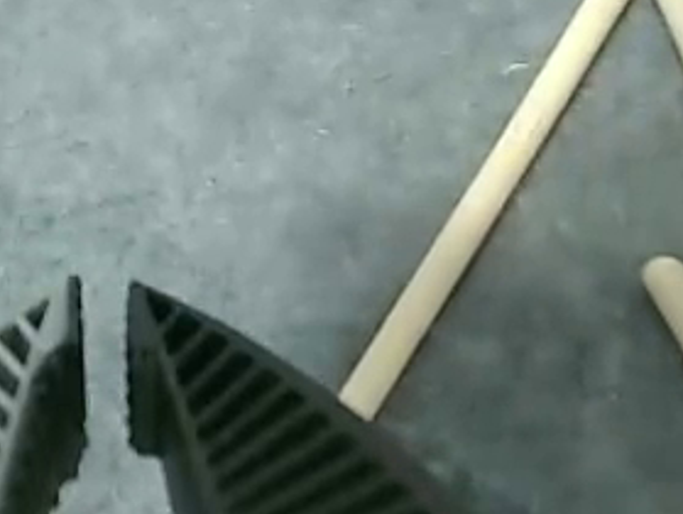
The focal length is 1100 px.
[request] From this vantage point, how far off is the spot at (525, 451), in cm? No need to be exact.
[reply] 16 cm from the camera.
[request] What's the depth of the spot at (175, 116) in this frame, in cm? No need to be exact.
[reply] Looks like 19 cm.
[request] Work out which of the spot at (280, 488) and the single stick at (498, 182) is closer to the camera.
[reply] The spot at (280, 488) is in front.
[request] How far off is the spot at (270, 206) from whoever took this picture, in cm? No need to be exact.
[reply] It's roughly 18 cm from the lens.
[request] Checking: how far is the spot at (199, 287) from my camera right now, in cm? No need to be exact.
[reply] About 18 cm from the camera.
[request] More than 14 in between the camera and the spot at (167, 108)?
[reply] No.
